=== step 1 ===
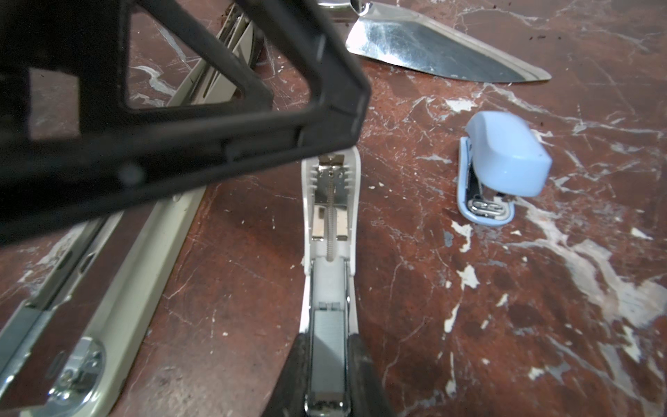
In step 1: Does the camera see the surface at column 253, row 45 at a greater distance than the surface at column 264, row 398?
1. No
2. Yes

2.

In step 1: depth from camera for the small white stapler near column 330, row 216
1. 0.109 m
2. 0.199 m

1.

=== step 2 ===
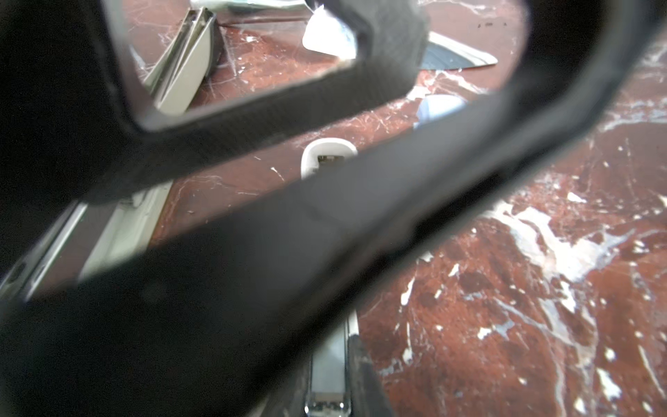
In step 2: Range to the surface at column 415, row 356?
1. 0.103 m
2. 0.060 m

1.

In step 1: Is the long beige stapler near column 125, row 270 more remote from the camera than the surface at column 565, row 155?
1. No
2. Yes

1.

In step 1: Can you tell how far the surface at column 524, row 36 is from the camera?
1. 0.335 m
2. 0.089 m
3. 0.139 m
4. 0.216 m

4.

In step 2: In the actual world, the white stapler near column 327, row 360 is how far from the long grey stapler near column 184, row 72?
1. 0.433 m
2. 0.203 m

2.

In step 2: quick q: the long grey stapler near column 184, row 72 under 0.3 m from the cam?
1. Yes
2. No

1.

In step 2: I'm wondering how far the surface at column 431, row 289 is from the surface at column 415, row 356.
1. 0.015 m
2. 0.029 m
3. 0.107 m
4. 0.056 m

2.

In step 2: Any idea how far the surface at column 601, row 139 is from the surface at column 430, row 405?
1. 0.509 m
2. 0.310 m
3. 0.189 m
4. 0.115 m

3.

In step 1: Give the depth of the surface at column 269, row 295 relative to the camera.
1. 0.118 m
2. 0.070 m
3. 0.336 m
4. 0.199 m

1.

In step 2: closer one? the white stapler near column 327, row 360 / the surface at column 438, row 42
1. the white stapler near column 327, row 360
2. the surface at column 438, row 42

1.

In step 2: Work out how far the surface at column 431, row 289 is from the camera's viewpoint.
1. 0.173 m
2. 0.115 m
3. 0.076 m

2.

